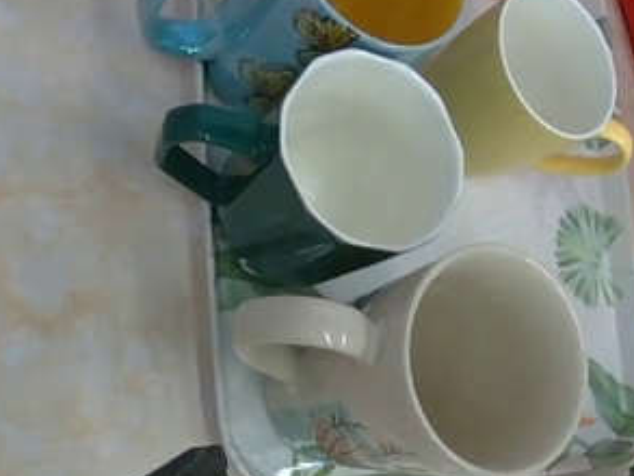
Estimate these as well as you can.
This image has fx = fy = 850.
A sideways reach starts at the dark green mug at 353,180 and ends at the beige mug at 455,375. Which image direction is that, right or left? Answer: Right
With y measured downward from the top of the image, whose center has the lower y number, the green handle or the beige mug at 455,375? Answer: The green handle
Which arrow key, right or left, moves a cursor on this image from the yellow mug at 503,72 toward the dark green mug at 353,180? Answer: Left
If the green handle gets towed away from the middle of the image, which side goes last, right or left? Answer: Right
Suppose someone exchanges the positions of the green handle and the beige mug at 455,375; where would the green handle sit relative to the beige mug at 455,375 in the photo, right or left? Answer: Right
